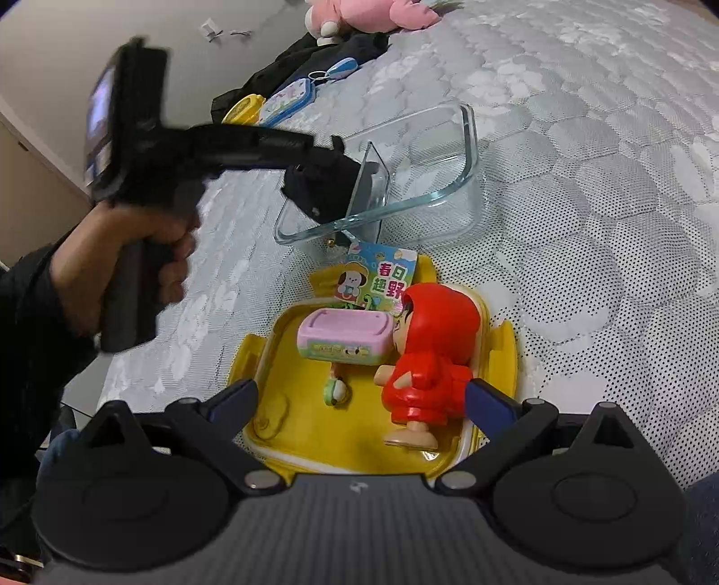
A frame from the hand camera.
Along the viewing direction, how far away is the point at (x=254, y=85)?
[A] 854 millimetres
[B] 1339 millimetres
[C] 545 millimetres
A
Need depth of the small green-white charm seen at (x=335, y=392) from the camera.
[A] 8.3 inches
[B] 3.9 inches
A
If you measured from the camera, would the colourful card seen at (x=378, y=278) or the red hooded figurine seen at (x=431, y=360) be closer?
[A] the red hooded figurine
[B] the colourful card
A
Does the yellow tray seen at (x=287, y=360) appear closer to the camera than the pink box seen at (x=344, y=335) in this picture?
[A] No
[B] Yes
A
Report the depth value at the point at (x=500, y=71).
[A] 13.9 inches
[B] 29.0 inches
A
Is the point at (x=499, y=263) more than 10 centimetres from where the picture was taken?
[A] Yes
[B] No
A
